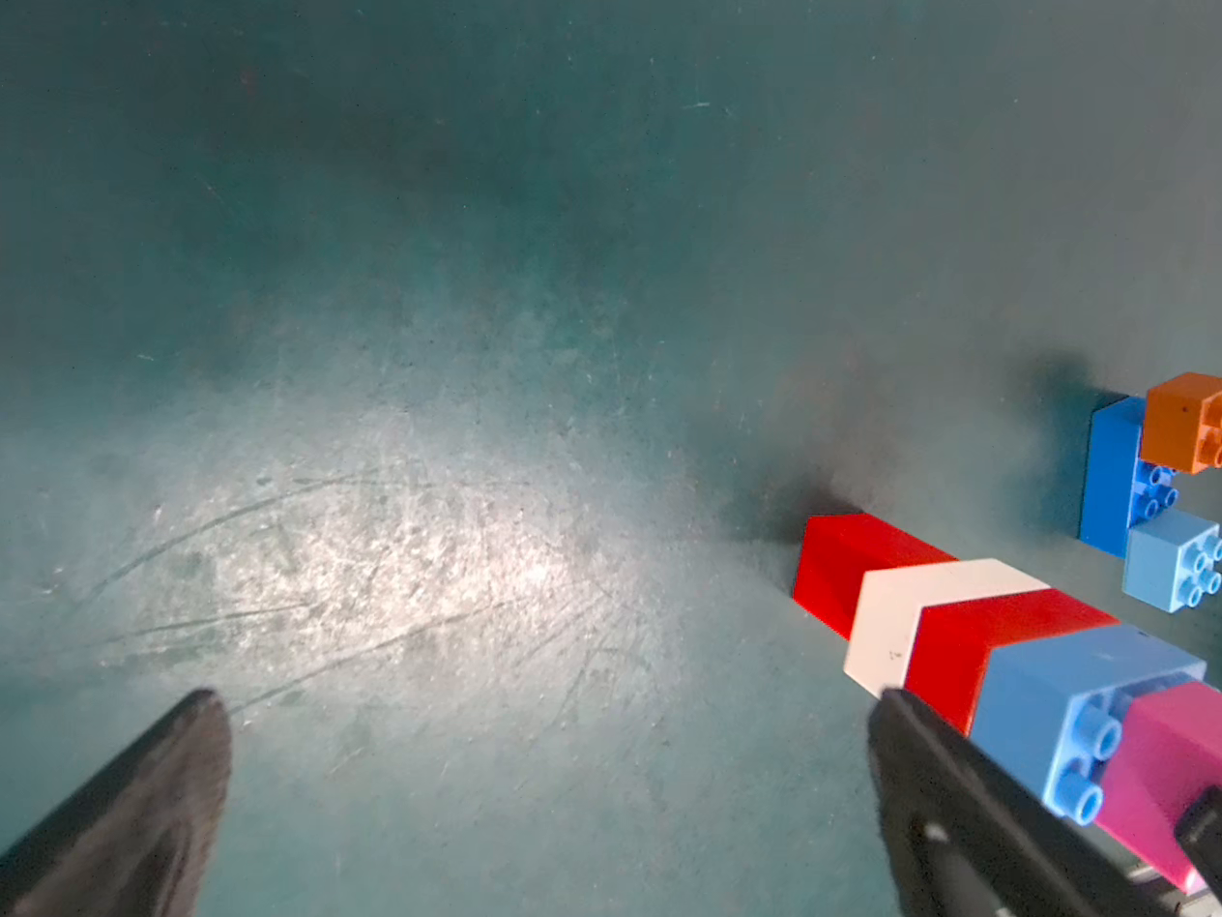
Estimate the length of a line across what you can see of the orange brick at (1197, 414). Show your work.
True size ~ 4.0 cm
Edges: (1186, 472), (1205, 374)
Size in pixels = sqrt((1205 - 1186)**2 + (472 - 374)**2) = 100 px
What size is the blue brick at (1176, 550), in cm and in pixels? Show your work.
True size ~ 4.2 cm
Edges: (1166, 611), (1183, 512)
Size in pixels = sqrt((1183 - 1166)**2 + (611 - 512)**2) = 100 px
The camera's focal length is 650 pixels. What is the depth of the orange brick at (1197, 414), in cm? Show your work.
Distance = focal length * true size / size in pixels = 650 * 4.0 / 100 = 26.0 cm
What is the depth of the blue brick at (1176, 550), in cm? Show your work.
Distance = focal length * true size / size in pixels = 650 * 4.2 / 100 = 27.3 cm
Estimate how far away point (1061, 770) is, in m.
0.15
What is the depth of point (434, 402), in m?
0.17
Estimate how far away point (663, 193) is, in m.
0.18
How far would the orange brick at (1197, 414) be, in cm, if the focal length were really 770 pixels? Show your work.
Distance = focal length * true size / size in pixels = 770 * 4.0 / 100 = 30.8 cm
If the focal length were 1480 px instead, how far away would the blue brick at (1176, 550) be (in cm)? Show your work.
Distance = focal length * true size / size in pixels = 1480 * 4.2 / 100 = 62.2 cm
